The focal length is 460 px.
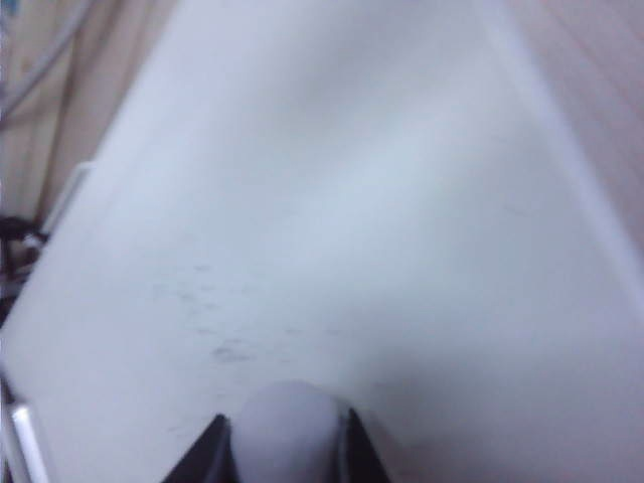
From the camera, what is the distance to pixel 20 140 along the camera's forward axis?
1.048 feet

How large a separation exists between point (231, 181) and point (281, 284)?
3.5 cm

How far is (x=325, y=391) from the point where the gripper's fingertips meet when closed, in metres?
0.03

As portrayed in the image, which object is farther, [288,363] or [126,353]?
[126,353]

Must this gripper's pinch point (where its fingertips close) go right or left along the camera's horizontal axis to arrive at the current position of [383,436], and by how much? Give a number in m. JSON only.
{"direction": "right", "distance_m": 0.022}

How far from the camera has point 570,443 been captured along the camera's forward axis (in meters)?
0.09

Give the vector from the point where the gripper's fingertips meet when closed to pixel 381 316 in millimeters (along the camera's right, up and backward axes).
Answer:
(22, 20, -16)

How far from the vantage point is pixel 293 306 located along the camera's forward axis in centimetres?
12.8

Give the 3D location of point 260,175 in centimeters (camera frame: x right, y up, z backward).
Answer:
(-2.0, 1.9, -13.0)

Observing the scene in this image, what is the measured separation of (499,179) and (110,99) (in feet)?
0.89

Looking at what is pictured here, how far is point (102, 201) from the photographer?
0.19 metres

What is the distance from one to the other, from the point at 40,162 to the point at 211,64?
0.882 feet

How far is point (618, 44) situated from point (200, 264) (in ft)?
0.45

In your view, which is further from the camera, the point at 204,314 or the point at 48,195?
the point at 48,195

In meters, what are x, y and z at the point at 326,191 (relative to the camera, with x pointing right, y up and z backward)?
(-0.001, 0.013, -0.116)

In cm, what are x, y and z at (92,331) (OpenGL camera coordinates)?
(-10.7, -4.0, -20.5)

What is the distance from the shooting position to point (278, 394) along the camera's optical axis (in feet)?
0.33

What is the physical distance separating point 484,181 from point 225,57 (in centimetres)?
8.5

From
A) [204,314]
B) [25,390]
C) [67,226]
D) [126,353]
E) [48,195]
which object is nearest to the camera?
[204,314]

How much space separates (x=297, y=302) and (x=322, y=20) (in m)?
0.07

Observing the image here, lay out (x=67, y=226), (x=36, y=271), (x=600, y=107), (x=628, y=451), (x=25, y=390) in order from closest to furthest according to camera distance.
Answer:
(x=628, y=451) → (x=600, y=107) → (x=67, y=226) → (x=36, y=271) → (x=25, y=390)

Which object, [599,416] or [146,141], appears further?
[146,141]

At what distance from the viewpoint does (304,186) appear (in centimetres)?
12.1

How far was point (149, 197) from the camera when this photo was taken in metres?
0.17

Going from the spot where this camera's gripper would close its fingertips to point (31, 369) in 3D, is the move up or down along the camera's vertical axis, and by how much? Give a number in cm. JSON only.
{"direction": "down", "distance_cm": 3.3}

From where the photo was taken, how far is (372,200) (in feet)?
0.35

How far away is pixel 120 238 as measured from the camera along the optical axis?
0.18 meters
